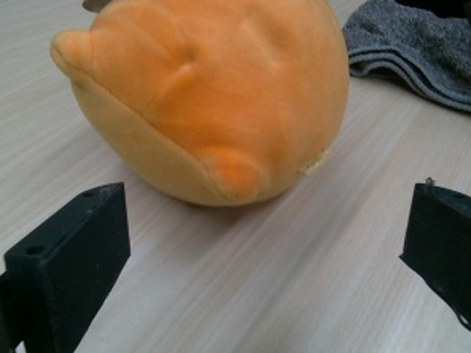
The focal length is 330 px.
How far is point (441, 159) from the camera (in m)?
0.23
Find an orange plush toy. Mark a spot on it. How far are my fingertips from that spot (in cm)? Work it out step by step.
Where the fingertips would meet: pixel (267, 203), depth ≈ 11.4 cm
Orange plush toy: pixel (209, 79), depth ≈ 12.5 cm
Ahead = object depth - fingertip depth = 12.5 - 11.4 = 1.1 cm
Right of the fingertips ≈ -2.1 cm
Down from the fingertips ≈ -4.6 cm
Straight-line distance = √(ahead² + right² + down²) = √(1.1² + (-2.1)² + (-4.6)²) = 5.2 cm
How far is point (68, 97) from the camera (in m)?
0.25
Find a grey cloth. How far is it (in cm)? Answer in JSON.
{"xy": [455, 64], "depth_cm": 26.2}
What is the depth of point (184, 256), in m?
0.17
